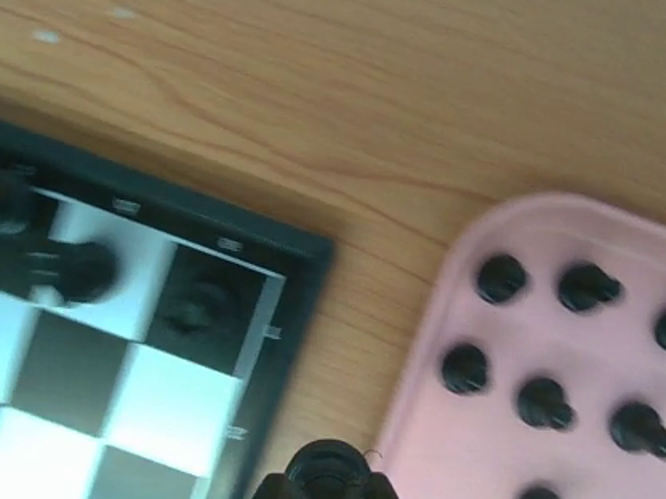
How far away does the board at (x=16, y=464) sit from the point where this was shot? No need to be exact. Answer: 18 cm
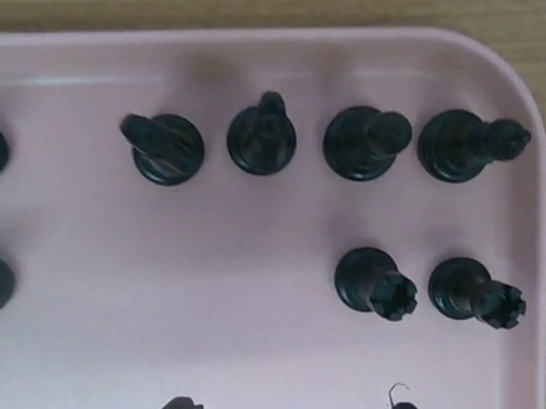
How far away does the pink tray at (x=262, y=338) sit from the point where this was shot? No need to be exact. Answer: 15 cm
